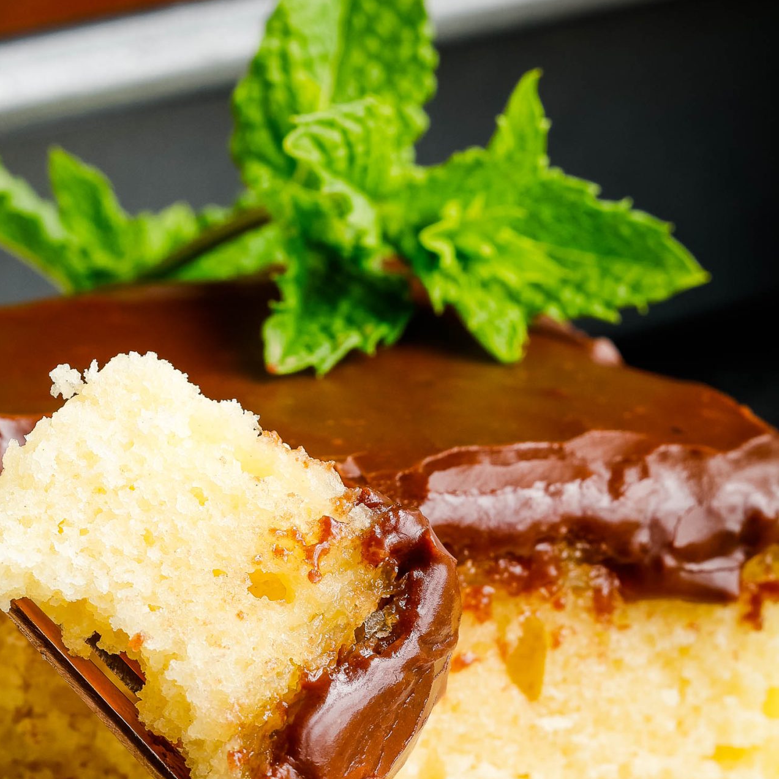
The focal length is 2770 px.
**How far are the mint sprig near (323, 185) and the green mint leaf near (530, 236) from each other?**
0.9 in

